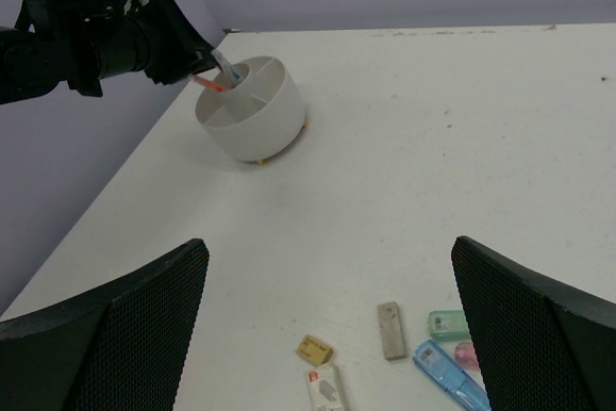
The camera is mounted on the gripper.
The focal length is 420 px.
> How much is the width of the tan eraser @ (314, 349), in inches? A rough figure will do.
It measures about 1 inch.
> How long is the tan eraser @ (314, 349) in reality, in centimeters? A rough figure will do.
It comes to about 4 centimeters.
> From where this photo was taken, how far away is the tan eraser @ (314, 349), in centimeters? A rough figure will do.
It's 42 centimeters away.
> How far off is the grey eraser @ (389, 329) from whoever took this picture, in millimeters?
Roughly 410 millimeters from the viewpoint.
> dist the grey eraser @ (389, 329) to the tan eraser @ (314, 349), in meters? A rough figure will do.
Somewhere around 0.08 meters.
